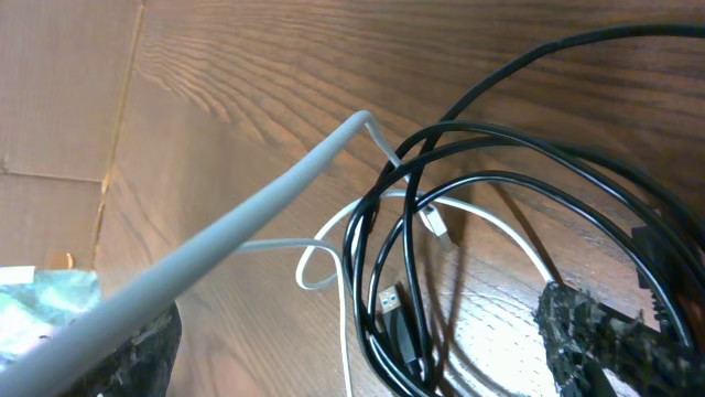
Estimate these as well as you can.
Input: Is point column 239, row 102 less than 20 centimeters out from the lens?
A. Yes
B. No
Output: B
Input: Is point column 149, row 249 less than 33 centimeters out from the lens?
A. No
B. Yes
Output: A
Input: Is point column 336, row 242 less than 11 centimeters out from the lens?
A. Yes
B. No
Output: B
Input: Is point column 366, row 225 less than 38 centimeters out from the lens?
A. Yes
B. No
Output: A
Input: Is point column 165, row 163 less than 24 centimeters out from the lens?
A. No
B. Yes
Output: A
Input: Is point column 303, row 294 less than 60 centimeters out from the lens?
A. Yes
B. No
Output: A
